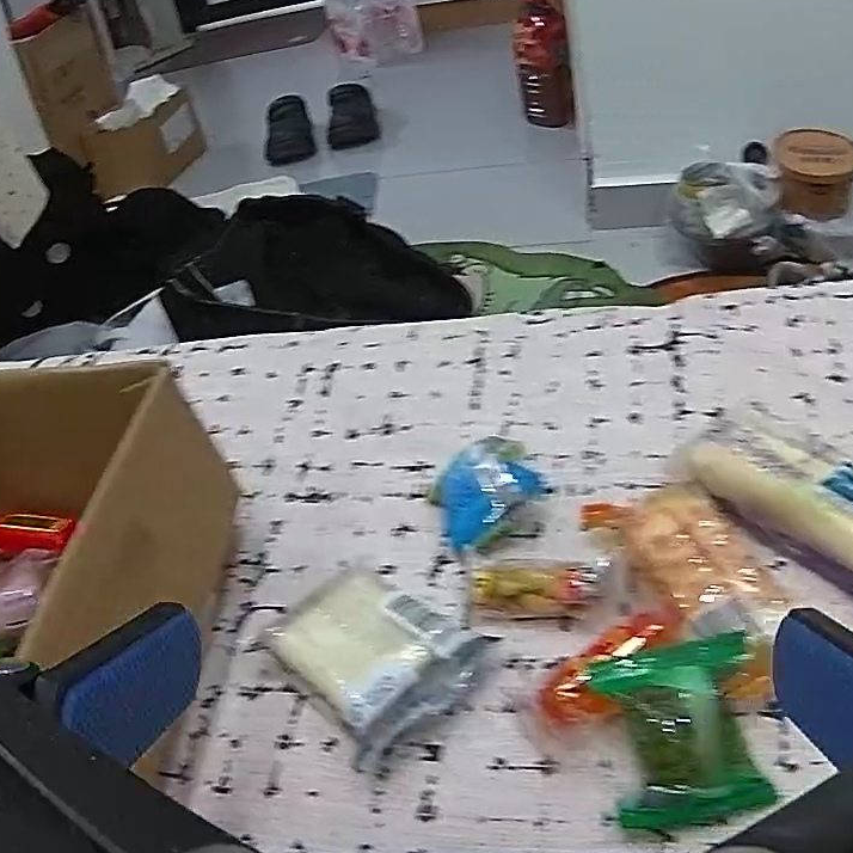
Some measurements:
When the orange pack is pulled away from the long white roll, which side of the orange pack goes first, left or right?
Left.
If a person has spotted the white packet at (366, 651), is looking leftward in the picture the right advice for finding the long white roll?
No.
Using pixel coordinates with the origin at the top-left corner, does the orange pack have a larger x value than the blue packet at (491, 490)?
Yes.
